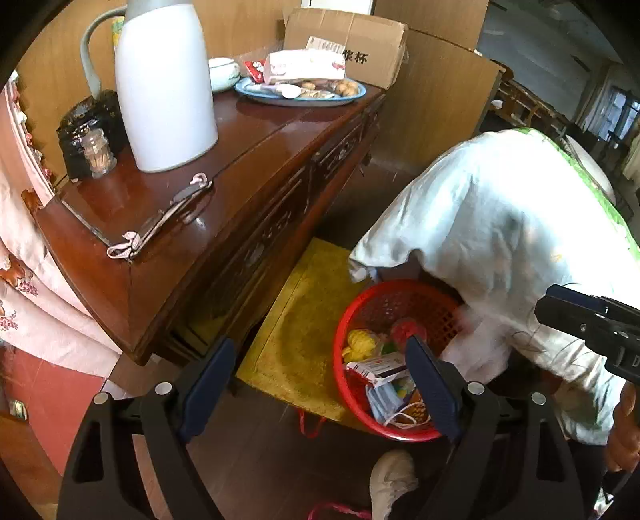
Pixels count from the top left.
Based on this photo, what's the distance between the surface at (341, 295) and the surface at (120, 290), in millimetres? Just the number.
400
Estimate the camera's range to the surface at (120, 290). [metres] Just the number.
0.176
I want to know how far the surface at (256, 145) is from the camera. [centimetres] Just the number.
32.0
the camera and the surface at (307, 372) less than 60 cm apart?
yes
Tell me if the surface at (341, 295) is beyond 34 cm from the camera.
yes
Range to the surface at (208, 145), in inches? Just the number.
11.7
